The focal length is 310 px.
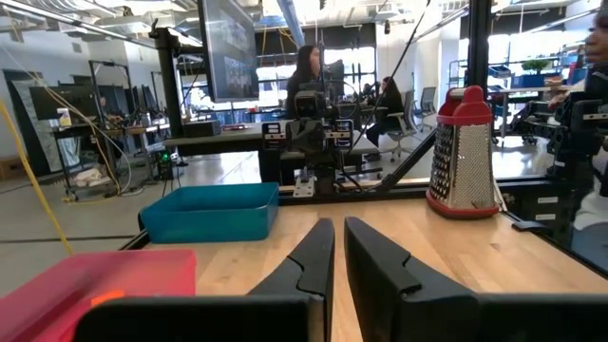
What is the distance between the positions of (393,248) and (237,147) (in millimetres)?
1070

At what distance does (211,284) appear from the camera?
1.496 feet

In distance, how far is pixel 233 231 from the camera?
23.19 inches

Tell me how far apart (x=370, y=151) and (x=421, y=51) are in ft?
14.606

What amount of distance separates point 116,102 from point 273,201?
485.1cm

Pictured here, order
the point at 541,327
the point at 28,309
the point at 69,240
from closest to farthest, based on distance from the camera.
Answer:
the point at 541,327, the point at 28,309, the point at 69,240

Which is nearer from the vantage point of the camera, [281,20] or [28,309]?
[28,309]

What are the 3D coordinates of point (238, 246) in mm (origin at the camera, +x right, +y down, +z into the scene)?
(-126, 135, 572)

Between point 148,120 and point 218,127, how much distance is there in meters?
4.206

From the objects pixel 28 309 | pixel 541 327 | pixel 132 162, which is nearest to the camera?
pixel 541 327

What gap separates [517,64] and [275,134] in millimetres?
5484

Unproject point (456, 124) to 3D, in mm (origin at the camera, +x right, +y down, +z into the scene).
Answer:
(283, -93, 578)

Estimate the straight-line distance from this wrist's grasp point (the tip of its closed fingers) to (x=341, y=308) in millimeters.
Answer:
315

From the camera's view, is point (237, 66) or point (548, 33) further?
point (548, 33)

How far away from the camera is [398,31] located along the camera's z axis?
4.828m

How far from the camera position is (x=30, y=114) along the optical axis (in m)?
4.431

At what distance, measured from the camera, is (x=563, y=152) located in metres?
0.722

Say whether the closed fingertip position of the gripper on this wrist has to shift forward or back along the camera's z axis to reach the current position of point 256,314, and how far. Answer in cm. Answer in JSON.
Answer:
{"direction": "back", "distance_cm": 7.4}

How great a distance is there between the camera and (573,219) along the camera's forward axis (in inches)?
28.83

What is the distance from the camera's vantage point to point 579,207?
72.8 centimetres

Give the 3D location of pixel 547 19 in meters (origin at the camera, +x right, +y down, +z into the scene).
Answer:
(3.709, -2.379, 4.682)

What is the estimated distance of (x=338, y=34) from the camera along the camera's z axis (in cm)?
489.9

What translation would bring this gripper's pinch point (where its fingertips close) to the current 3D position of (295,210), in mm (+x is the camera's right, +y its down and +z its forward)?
(-35, 67, 627)

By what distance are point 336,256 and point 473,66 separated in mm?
528

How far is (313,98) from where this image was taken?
59.5 cm

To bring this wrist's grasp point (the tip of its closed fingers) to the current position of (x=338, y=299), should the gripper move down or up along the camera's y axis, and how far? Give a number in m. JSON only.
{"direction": "down", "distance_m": 0.145}
